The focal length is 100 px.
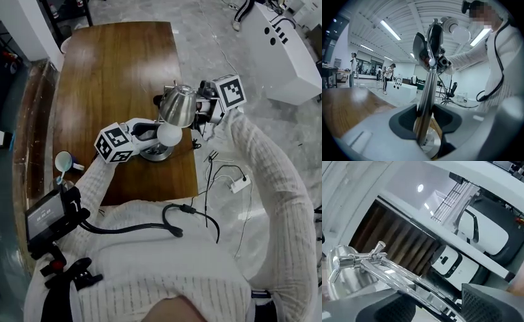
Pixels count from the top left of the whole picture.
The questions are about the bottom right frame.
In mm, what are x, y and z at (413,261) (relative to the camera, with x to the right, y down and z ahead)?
(-258, 577, 2963)

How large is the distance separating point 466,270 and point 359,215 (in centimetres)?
211.2

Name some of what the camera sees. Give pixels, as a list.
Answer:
- thin chrome bracket [404,278]

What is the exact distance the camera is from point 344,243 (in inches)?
70.05

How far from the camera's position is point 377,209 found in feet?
6.489

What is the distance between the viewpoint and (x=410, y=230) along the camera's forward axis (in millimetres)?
2610

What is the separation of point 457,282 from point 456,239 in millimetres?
938

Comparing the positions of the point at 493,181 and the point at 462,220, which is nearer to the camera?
the point at 493,181

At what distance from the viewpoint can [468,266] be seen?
1.663m

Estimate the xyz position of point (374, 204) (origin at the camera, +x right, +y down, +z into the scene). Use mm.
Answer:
(-969, -709, 1891)

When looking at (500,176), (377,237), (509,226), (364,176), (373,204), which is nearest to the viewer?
(500,176)

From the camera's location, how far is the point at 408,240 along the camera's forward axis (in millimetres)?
2717

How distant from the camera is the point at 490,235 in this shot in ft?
4.022

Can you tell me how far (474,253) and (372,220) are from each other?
197.8 centimetres

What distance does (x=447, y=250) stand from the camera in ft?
6.251

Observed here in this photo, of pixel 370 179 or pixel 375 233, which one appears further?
pixel 375 233

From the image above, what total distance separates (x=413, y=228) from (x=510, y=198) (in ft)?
6.870

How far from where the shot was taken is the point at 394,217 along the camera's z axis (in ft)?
7.493
